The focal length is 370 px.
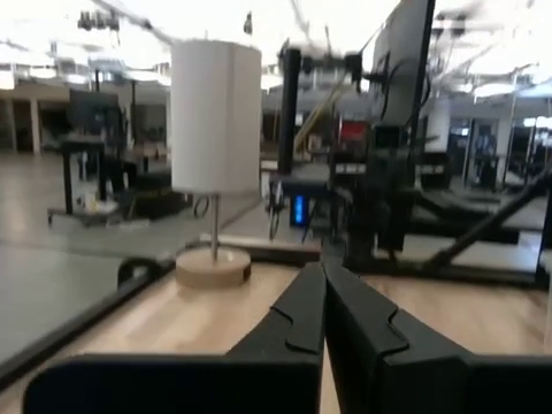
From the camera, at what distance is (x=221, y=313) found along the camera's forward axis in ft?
1.861

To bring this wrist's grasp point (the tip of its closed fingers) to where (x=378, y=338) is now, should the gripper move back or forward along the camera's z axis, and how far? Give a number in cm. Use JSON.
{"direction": "back", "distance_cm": 4.7}

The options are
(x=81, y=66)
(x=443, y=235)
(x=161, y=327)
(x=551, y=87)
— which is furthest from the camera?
(x=81, y=66)

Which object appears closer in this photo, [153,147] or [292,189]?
[292,189]

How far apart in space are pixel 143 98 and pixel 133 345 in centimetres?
564.2

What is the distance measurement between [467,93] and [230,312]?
5405 mm

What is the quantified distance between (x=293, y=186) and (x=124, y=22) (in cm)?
529.0

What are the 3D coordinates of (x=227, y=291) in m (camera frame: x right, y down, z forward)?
(-0.084, 0.146, 0.646)

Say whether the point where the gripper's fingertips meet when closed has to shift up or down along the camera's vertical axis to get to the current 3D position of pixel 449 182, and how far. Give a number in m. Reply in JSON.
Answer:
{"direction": "up", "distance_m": 0.060}

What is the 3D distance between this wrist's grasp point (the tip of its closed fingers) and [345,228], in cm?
66.4

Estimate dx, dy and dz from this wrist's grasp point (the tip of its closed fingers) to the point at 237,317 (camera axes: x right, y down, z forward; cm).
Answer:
(-7.1, 14.4, 44.3)

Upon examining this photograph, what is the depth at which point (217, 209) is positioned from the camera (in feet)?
2.305

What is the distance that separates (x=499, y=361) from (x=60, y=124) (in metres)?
6.890

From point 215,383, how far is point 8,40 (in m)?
7.064

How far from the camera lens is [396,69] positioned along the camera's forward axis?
1.056 metres

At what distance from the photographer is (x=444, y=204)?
1.064 metres

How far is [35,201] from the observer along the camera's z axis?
5096 mm

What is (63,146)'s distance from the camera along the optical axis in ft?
13.085

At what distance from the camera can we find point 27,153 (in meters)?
6.062

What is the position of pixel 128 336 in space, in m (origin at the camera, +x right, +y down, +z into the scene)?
(-0.193, 0.170, 0.492)

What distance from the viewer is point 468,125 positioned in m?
4.969

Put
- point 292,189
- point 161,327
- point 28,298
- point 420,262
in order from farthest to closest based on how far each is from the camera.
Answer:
1. point 28,298
2. point 292,189
3. point 420,262
4. point 161,327

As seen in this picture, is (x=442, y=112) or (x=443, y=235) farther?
(x=442, y=112)

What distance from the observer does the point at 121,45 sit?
537.8 cm

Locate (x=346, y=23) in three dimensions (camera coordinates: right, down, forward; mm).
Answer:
(927, -2396, 4832)

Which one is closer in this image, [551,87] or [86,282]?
[86,282]

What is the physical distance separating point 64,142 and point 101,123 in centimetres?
41.5
